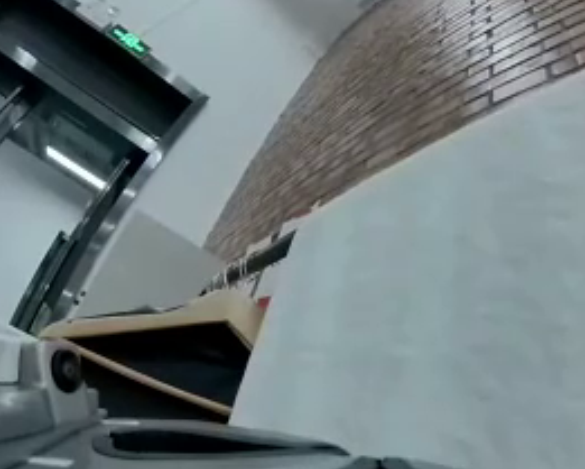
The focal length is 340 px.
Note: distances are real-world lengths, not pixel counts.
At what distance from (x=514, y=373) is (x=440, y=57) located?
1.064m

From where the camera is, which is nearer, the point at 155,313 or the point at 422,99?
the point at 155,313

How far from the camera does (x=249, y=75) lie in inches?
110.27

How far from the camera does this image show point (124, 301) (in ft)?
3.801

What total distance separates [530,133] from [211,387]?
0.485m

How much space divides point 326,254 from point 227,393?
305mm

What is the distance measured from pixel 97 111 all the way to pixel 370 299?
2600 mm

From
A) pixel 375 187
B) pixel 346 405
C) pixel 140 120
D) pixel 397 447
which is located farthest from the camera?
pixel 140 120

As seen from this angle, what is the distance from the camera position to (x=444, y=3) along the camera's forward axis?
1.290 metres

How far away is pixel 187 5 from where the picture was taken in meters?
2.781

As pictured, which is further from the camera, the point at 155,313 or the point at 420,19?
the point at 420,19

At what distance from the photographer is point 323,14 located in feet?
11.206

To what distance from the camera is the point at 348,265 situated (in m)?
0.246

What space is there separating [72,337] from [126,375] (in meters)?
0.101

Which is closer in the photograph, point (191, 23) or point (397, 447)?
point (397, 447)

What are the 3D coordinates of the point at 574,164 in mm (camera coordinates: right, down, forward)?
(132, -39, 127)

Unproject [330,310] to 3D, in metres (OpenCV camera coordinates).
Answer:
(0.026, 0.053, 0.233)

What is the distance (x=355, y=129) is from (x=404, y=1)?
5.234 ft

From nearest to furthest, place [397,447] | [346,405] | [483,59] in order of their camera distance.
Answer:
[397,447]
[346,405]
[483,59]

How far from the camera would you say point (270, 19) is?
10.167 ft

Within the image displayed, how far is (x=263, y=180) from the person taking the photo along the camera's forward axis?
1800 mm

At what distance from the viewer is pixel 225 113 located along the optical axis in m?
2.598

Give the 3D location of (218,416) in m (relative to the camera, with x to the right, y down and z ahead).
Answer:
(-0.107, 0.234, 0.417)
